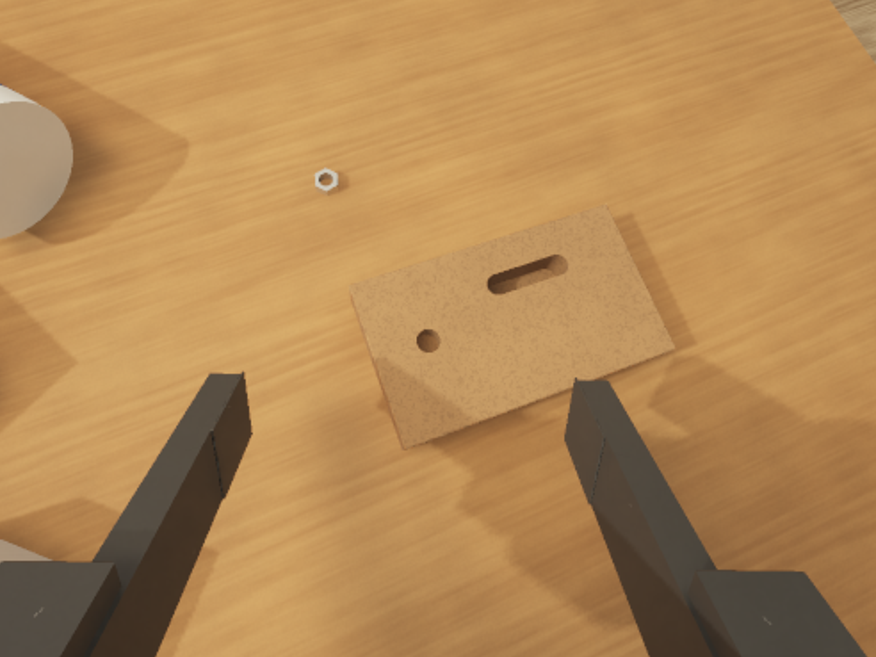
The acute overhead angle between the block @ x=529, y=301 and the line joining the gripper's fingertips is 21 deg.
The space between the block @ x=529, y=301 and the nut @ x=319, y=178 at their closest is 0.049 m.
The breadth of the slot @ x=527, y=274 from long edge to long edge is 0.009 m.
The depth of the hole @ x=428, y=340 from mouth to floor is 0.009 m.
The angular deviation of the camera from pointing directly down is 15 deg.
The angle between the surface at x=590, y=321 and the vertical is 90 deg.
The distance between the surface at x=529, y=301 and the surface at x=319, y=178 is 0.105 m.
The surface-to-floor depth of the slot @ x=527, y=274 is 0.017 m.
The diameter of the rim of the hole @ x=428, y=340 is 0.009 m.
